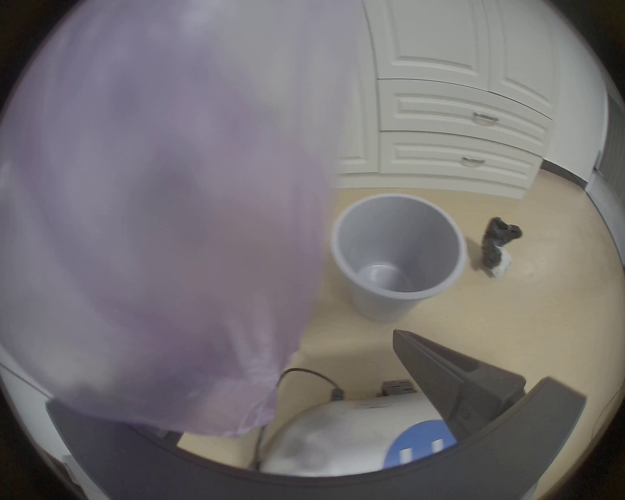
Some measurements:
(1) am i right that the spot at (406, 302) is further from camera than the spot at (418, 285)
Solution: No
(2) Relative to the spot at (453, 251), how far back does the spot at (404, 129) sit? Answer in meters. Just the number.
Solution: 0.235
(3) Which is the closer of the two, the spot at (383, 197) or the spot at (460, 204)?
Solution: spot at (383, 197)
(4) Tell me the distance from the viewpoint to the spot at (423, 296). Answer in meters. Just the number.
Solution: 0.195
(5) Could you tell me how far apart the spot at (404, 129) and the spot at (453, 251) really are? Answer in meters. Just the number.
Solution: 0.499
